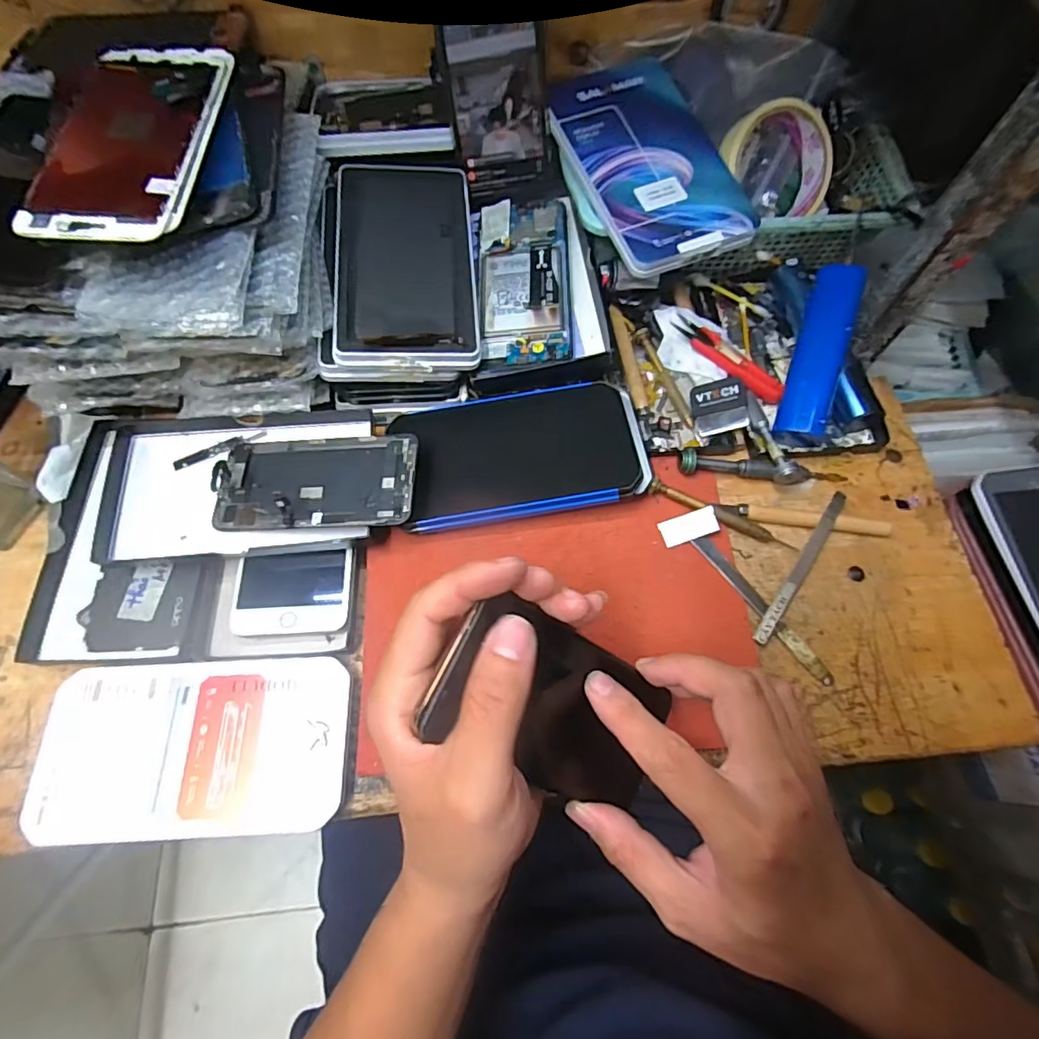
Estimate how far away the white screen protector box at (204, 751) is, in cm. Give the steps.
Edges: (35, 759), (347, 743)
True size across the view ≈ 18.5 cm
Apparent size = √((347 − 35)² + (759 − 743)²) = 312 px
Focal length ≈ 540 px
Distance = focal length × true size ÷ apparent size = 540 × 18.5 ÷ 312 = 32.0 cm
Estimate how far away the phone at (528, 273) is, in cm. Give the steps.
Edges: (509, 200), (516, 366)
True size across the view ≈ 12.8 cm
Apparent size = √((516 − 509)² + (366 − 200)²) = 166 px
Distance = focal length × true size ÷ apparent size = 540 × 12.8 ÷ 166 = 41.6 cm
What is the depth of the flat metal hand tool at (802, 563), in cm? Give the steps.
Edges: (844, 494), (757, 644)
True size across the view ≈ 12.2 cm
Apparent size = √((844 − 757)² + (644 − 494)²) = 173 px
Distance = focal length × true size ÷ apparent size = 540 × 12.2 ÷ 173 = 38.1 cm
